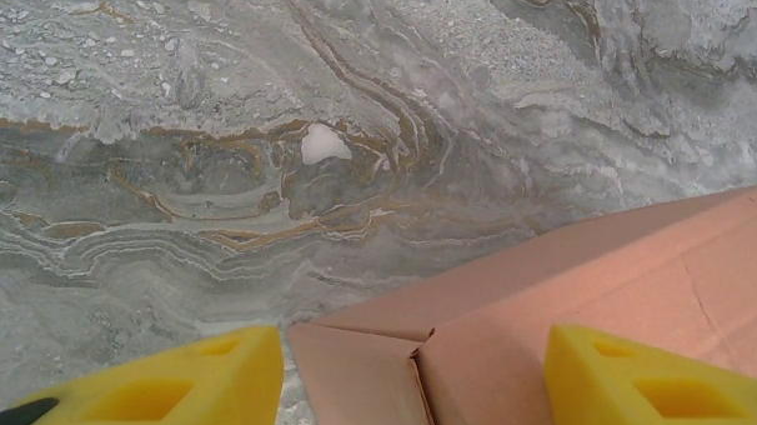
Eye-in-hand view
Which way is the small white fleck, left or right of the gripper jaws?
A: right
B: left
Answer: B
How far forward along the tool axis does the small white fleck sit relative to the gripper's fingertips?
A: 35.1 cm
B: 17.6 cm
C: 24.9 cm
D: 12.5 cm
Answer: D
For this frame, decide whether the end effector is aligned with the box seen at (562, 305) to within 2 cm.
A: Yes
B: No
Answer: B
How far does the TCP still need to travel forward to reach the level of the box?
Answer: 1.6 cm
